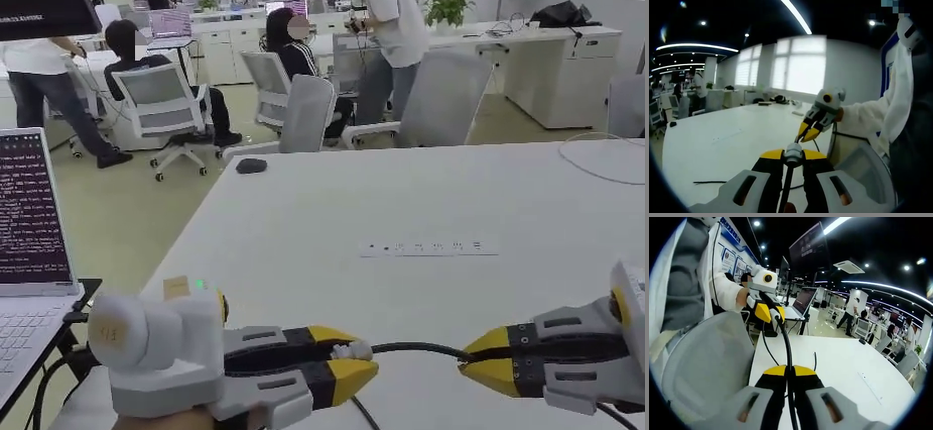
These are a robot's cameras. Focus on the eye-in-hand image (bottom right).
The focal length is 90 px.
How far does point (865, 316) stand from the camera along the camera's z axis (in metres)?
2.059

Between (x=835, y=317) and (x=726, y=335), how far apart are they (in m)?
4.811

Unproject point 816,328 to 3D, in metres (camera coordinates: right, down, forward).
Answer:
(0.940, 0.166, 3.270)

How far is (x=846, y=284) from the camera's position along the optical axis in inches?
185.66

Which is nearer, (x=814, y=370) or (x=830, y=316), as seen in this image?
(x=814, y=370)

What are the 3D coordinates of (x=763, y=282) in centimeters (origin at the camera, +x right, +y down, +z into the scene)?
(-7.6, -11.7, 23.7)

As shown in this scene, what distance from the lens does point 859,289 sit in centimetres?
465.8

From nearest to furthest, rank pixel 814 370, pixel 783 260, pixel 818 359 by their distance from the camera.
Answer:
pixel 814 370, pixel 818 359, pixel 783 260

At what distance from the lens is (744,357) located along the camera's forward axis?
355 millimetres

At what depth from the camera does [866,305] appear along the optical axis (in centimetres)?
467.0

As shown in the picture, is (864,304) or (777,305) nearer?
(777,305)

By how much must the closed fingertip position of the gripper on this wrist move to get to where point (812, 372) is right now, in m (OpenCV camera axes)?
(0.018, -0.012, -0.041)

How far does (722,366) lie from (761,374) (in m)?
0.168

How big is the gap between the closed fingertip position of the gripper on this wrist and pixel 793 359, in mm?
363

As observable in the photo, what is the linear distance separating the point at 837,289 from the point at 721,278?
6.110 m

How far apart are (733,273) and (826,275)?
4.861 metres

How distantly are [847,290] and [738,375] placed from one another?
6503 mm

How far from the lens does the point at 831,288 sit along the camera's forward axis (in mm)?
5126

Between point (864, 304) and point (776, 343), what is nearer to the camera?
point (776, 343)

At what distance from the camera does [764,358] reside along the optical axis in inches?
16.74

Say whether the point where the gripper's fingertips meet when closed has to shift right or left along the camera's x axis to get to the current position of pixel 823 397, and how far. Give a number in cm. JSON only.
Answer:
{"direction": "right", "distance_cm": 1.9}

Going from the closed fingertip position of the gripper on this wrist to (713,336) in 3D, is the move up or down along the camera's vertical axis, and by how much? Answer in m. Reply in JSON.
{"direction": "up", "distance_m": 0.024}

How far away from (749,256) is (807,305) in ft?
11.525

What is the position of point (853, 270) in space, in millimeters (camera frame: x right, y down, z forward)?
(2370, -2031, 2508)

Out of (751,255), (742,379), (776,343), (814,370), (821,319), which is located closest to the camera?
(742,379)

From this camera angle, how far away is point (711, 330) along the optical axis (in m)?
0.212

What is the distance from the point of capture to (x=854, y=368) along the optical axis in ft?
1.427
